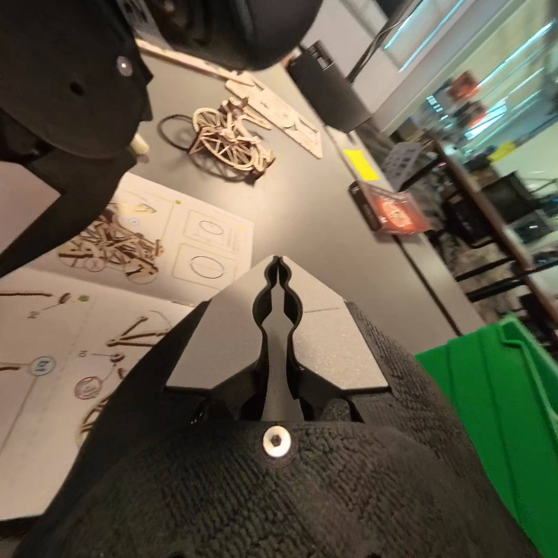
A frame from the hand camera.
<question>How distant is the spot at [437, 233] from the green bin located at [498, 407]? Give it in cm. Digits only.</question>
<answer>286.2</answer>
<question>Which is the closer of the two, the green bin located at [498, 407] or the part-built wooden bicycle model located at [229, 141]?</question>
<answer>green bin</answer>
<question>Depth estimate for the booklet located at [187, 229], please. Give it in cm. Digits only.</question>
<answer>17.1</answer>
<question>From the grey table located at [302, 241], how far is the dark box located at [389, 214]? Give it in cm. Digits only.</question>
<answer>22.4</answer>
